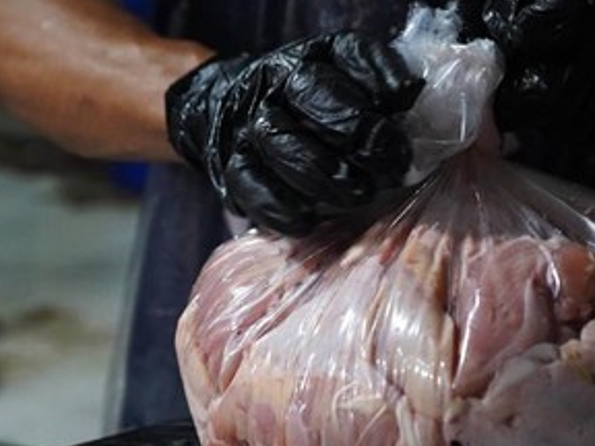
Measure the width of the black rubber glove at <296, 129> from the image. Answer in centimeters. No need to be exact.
10 cm wide.
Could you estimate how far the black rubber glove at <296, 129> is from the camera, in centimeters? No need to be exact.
Depth: 120 cm.
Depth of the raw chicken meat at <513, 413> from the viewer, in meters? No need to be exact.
Roughly 1.12 m.
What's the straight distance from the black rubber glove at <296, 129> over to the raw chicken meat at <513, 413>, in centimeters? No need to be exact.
Close to 20 cm.
